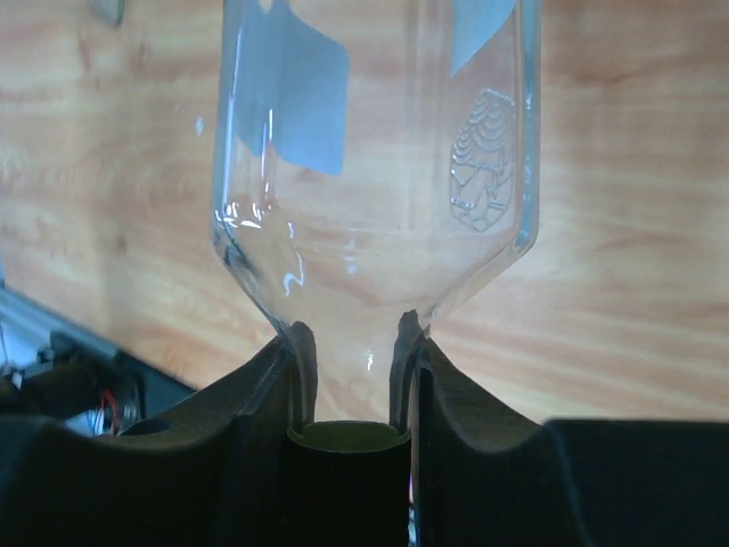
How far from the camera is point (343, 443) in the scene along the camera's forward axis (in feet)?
0.34

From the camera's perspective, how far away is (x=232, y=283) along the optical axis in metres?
0.37

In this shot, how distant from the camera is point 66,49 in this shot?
446mm

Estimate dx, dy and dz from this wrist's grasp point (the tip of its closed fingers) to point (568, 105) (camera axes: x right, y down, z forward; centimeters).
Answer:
(8.9, -9.0, 5.4)

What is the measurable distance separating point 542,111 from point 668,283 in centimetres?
8.9

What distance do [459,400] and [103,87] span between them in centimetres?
45.2

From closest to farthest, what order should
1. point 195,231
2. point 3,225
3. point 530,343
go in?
point 530,343 < point 195,231 < point 3,225

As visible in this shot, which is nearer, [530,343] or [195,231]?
[530,343]

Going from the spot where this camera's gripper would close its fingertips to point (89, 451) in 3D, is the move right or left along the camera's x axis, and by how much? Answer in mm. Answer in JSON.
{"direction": "left", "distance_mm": 19}

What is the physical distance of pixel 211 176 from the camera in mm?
359

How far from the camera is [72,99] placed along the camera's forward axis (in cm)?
46.0

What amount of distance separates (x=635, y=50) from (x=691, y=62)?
0.80 inches

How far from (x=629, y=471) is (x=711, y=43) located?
0.20 m

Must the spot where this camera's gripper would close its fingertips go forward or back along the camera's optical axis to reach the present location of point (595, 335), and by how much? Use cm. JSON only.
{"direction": "forward", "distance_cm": 6.9}

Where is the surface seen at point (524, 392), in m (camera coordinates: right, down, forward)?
(0.081, 0.060, 0.246)

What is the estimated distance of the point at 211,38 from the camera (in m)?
0.33

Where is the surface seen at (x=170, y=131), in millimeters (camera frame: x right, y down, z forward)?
(-149, -109, 378)

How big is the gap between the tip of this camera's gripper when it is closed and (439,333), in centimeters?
12.8

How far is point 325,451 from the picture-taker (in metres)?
0.10

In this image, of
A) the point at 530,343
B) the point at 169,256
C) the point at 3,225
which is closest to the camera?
the point at 530,343

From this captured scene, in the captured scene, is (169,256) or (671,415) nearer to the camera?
(671,415)

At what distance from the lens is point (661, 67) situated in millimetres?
180

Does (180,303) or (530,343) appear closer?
(530,343)

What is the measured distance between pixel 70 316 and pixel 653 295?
60.0 cm

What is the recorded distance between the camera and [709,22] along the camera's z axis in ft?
0.56

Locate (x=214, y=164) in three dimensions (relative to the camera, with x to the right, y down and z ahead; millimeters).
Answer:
(-106, -78, 351)

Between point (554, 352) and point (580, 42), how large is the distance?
137mm
